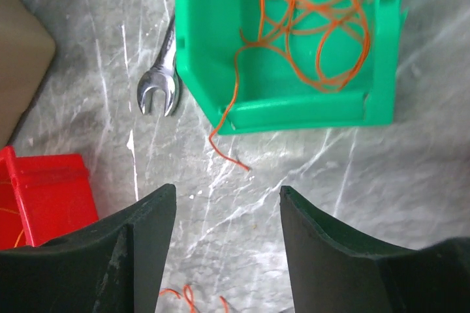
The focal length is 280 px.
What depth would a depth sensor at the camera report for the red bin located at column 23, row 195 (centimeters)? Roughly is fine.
The distance from the camera to the red bin located at column 23, row 195 is 26 centimetres.
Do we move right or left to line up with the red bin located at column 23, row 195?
Compared with the jaws, the red bin located at column 23, row 195 is off to the left.
